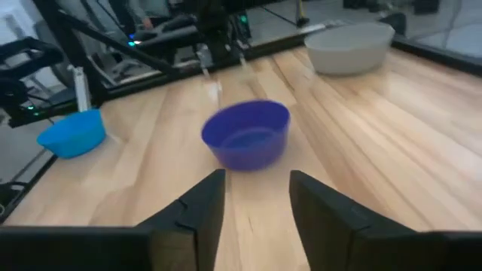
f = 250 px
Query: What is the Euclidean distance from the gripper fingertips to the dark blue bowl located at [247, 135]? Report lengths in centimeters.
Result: 26.4 cm
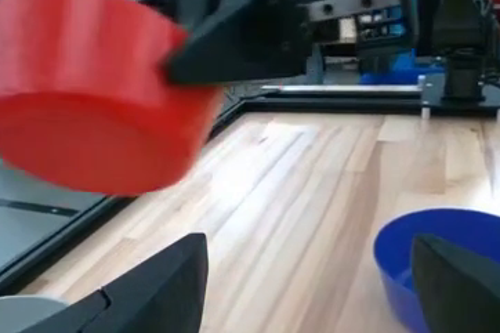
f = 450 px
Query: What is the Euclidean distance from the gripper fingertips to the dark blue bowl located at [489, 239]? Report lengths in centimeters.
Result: 27.6 cm
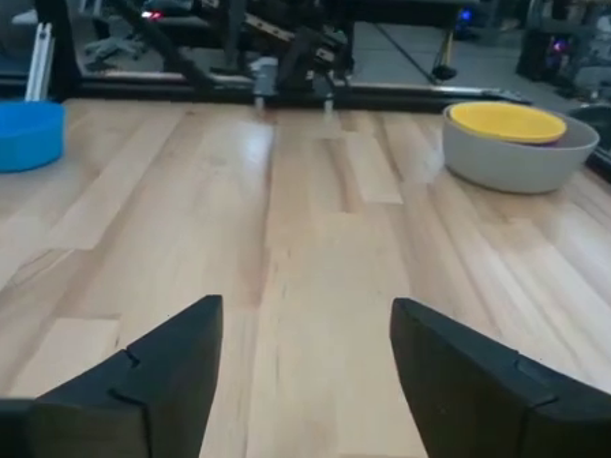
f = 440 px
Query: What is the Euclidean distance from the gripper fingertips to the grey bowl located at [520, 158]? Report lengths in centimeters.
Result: 41.4 cm
